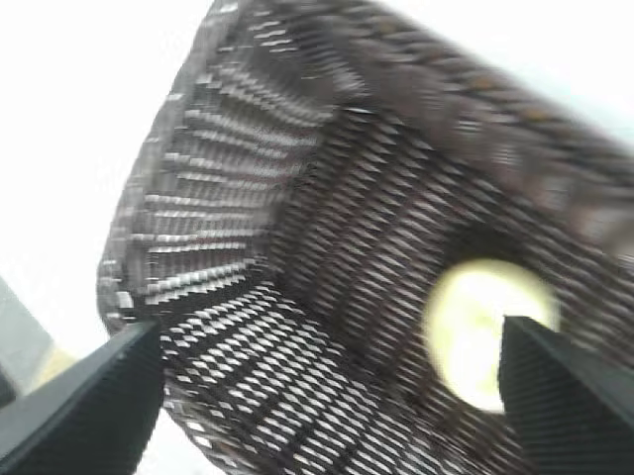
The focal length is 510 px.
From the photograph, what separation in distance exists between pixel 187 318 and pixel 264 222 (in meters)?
0.071

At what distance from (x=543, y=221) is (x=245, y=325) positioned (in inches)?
6.46

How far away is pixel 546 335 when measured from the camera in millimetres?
103

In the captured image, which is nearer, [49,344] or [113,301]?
[113,301]

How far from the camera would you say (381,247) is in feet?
0.928

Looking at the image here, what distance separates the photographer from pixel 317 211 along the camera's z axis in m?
0.294

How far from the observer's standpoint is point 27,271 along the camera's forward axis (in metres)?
0.381

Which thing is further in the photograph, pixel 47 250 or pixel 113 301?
pixel 47 250

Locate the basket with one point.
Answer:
(228, 188)

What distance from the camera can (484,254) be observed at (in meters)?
0.264

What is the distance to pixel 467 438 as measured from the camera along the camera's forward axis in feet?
0.887

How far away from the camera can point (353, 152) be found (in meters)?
0.283

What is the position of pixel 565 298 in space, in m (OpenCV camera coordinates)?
(0.120, 0.035, 0.252)

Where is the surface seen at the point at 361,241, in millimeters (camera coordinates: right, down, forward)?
(23, 9, 287)

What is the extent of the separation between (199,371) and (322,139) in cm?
13.8

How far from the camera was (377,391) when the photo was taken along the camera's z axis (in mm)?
284

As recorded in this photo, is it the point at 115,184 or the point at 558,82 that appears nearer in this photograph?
the point at 558,82

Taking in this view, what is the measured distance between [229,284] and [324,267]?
5.5 cm
